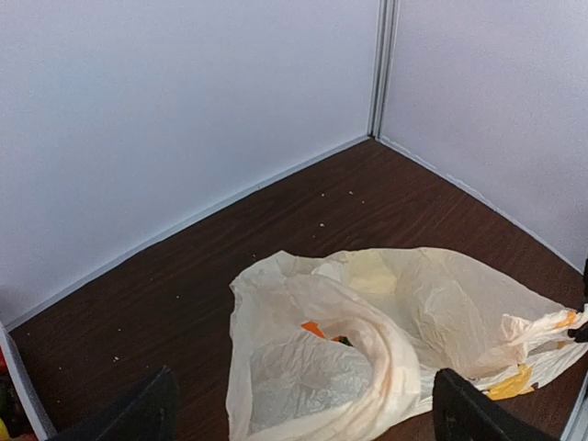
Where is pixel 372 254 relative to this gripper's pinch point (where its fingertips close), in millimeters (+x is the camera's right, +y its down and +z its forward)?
(100, -19, 339)

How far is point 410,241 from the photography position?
0.532 meters

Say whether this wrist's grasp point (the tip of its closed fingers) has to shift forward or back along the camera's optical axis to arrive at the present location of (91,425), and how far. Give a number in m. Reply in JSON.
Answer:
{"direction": "back", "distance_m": 0.040}

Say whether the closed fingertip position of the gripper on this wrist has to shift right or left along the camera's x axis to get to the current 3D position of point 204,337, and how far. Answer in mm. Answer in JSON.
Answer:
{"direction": "left", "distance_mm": 140}

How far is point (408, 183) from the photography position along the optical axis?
652mm

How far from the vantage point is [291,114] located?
24.34 inches

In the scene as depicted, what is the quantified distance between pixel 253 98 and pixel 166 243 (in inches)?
12.38

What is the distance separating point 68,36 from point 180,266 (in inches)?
16.03

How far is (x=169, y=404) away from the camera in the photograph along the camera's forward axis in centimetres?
8.6

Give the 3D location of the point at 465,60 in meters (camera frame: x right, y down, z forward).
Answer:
(0.350, -0.364, 0.532)

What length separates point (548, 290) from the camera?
43.7 cm

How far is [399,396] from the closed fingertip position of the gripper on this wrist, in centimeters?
15.0

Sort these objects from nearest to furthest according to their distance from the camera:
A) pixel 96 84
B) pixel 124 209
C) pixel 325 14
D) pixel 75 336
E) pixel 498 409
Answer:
pixel 498 409
pixel 96 84
pixel 75 336
pixel 124 209
pixel 325 14

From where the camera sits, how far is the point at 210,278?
48.1 cm

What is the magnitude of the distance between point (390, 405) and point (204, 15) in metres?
0.552

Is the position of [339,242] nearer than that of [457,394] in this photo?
No

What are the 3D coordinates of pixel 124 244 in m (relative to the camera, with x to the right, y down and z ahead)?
(-0.332, 0.027, 0.515)

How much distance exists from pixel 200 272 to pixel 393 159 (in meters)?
0.515

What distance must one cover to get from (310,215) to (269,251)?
11.3 centimetres

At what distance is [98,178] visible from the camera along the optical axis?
0.424 meters

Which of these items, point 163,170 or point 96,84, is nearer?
point 96,84

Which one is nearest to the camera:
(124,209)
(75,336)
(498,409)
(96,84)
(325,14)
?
(498,409)

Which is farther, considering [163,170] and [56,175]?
[163,170]

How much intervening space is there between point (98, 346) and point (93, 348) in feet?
0.036

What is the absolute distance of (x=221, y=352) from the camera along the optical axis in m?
0.392

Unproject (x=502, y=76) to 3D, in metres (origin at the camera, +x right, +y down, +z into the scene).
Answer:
(0.407, -0.312, 0.485)

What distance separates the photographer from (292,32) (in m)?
0.507
